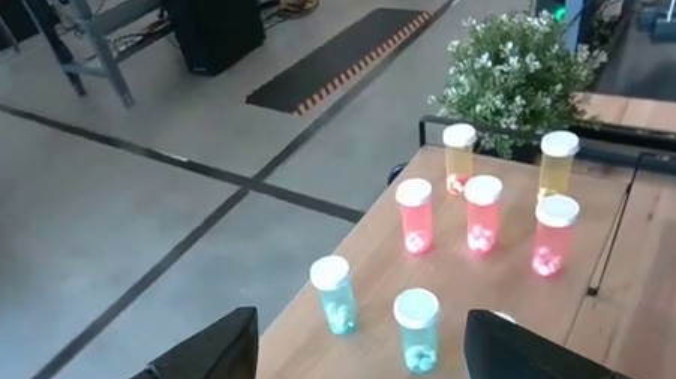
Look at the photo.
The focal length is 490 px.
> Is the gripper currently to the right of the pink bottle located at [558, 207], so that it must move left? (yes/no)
no
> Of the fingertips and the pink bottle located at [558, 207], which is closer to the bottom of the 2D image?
the fingertips
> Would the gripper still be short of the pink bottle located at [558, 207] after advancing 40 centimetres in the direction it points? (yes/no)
no
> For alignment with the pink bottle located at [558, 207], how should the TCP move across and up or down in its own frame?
right by 15.1 centimetres, then down by 3.3 centimetres
